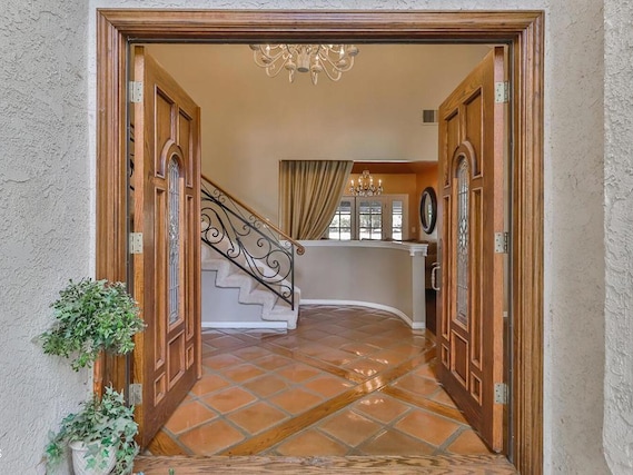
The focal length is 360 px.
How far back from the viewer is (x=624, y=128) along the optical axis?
1.08m

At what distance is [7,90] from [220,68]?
16.5 ft

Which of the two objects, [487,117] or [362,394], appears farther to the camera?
[362,394]

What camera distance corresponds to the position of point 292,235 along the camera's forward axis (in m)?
6.09

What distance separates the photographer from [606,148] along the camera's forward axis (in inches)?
45.6

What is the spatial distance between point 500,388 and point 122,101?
2.26 metres

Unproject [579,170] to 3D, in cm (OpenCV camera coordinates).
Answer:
(100, -25, 139)

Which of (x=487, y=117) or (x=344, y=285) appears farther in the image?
(x=344, y=285)

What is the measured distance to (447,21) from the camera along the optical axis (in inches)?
62.1

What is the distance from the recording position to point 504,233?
1.80m

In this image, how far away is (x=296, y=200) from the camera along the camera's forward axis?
20.0 feet

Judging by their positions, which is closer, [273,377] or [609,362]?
[609,362]

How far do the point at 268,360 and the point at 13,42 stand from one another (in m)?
2.77

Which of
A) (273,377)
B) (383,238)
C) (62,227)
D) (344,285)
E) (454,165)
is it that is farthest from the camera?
(383,238)

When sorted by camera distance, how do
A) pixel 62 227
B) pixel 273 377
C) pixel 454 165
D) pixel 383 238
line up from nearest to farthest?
1. pixel 62 227
2. pixel 454 165
3. pixel 273 377
4. pixel 383 238

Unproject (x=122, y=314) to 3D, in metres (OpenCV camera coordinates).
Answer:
(-0.72, 0.29, 1.34)

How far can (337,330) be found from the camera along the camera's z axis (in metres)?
4.22

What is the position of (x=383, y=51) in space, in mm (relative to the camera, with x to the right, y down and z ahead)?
(1022, -2856, 5578)

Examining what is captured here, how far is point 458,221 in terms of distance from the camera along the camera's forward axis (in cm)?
242

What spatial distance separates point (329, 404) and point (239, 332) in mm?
1987

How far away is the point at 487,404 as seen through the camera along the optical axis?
1862 mm

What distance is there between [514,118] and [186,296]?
2.17 metres

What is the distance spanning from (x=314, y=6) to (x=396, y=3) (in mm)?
358
